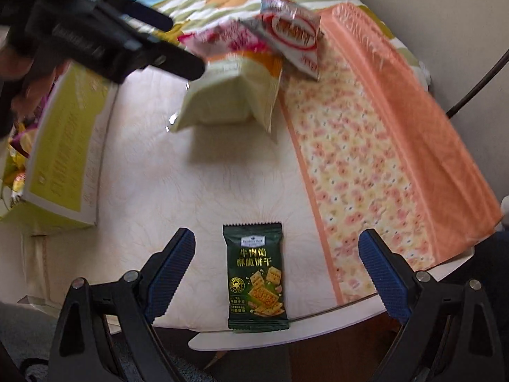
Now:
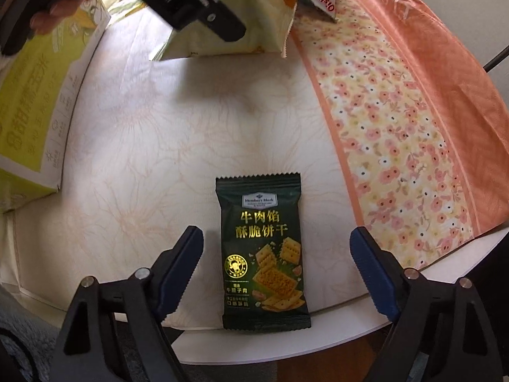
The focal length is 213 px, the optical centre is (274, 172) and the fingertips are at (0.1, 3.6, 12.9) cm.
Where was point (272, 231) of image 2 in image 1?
[261, 262]
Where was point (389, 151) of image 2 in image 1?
[354, 200]
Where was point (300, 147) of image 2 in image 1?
[283, 202]
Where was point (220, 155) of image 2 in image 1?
[225, 208]
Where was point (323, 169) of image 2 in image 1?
[300, 217]
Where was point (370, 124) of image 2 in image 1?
[339, 178]
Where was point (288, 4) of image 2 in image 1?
[273, 74]
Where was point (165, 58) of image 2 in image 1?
[179, 128]
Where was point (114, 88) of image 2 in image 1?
[138, 144]
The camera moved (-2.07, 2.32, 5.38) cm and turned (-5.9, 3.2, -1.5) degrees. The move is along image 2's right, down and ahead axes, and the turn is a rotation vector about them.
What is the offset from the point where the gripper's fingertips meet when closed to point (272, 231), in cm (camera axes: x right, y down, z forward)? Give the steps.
Same point in image 1: (261, 262)
Lens distortion: small
Corrected for the turn = (261, 262) rotated by (5.9, -3.2, 1.5) degrees = (248, 237)
Parallax in x = 248 - 272 = -24 px
Pixels from centre = 248 - 274 = -26 px
Depth = (focal length × move right - pixels from centre × move ahead) / parallax = (213 × (-2.07) - (-26) × 5.38) / (-24) = (-440.91 - (-139.88)) / (-24) = -301.03 / (-24) = 12.5 cm
Right of the camera = (x - centre x) × depth / focal length = (272 - 274) × 12.5 / 213 = -0.1 cm
Down from the camera = (y - centre y) × depth / focal length = (231 - 172) × 12.5 / 213 = 3.5 cm
From the fingertips = (right, down, depth) - fingertips = (-0.1, 3.5, 12.5) - (0.1, 3.6, 12.9) = (-0.2, -0.1, -0.4) cm
Would closing now pinch that exact spot? yes
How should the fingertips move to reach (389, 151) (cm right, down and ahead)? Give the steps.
Same point in image 1: (354, 200)
Lens distortion: too large to triangulate
Estimated depth ≈ 14.0 cm
Right of the camera ≈ 8.4 cm
Down from the camera ≈ -1.5 cm
From the fingertips = (right, down, depth) - fingertips = (8.4, -1.5, 14.0) - (0.1, 3.6, 12.9) = (8.3, -5.1, 1.1) cm
Would closing now pinch that exact spot? no
